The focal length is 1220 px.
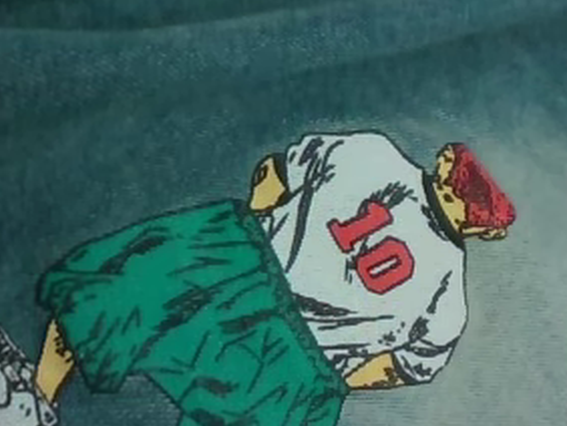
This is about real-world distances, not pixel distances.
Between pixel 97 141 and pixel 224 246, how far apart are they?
0.03m

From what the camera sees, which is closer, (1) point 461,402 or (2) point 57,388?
(2) point 57,388

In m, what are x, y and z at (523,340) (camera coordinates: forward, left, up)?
(0.297, -0.056, -0.030)

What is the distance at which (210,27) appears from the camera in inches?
9.37

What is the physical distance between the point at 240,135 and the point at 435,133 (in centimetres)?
6.3

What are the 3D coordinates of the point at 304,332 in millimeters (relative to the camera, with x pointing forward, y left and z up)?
(252, -4, -25)

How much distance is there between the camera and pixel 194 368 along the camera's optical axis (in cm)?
22.9

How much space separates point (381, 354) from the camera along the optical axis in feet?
0.86

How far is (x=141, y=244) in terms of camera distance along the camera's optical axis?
23.2 centimetres

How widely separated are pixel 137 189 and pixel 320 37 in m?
0.05

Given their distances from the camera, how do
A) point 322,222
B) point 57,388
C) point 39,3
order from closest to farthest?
1. point 57,388
2. point 39,3
3. point 322,222

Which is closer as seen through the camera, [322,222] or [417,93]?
[322,222]

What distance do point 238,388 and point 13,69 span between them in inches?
2.97

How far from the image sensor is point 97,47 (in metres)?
0.21

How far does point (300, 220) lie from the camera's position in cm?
26.4

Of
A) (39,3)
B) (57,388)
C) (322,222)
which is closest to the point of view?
(57,388)

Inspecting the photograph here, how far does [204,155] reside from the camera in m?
0.25

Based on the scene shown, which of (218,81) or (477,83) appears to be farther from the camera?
(477,83)

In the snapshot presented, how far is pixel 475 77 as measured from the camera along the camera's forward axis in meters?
0.33

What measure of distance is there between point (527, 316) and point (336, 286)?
61 mm

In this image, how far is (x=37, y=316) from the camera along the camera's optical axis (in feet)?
0.69

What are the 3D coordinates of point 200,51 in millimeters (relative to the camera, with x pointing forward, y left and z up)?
(232, 16, 31)

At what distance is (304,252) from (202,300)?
0.103 feet
